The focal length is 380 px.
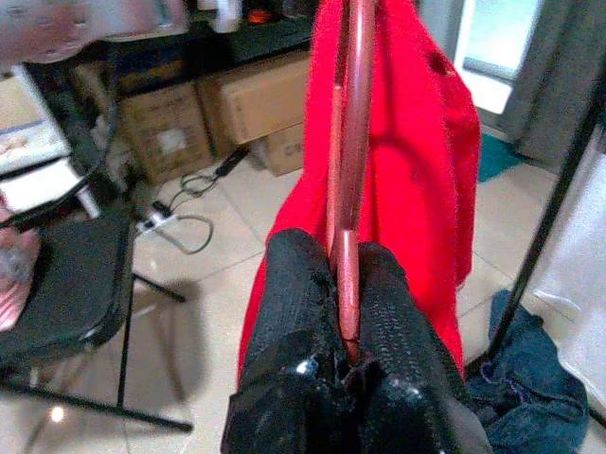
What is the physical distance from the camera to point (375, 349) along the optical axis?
0.196 ft

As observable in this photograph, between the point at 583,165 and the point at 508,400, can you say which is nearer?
the point at 583,165

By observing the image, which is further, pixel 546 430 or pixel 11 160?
pixel 11 160

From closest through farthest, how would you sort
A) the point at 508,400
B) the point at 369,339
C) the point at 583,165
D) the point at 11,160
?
the point at 369,339 → the point at 583,165 → the point at 508,400 → the point at 11,160

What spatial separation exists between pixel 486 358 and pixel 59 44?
955 mm

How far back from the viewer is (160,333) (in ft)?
3.40

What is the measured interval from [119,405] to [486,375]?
0.81 meters

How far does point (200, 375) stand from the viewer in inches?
36.85

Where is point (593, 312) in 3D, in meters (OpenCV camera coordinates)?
(0.478, 0.150, 0.625)

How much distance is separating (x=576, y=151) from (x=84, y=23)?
0.63 metres

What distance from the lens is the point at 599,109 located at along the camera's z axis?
51.4 cm

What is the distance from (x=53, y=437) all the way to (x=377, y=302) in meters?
1.10

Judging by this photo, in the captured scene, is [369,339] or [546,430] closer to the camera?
[369,339]

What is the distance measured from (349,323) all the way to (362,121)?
36 mm

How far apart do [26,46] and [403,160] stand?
199mm

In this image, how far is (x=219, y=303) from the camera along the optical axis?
1.10 metres

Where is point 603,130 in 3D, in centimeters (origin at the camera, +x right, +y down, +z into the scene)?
(43.3, -13.1, 54.7)

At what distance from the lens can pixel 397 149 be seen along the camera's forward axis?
139 mm

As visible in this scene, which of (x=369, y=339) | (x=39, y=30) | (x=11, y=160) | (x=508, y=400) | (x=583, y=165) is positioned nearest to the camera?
(x=369, y=339)

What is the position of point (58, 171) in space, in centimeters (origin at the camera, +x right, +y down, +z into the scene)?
(-74.6, -15.2, 115.5)

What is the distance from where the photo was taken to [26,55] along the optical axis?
7.85 inches

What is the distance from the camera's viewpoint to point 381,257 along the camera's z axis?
3.18 inches

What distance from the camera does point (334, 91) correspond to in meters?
0.11
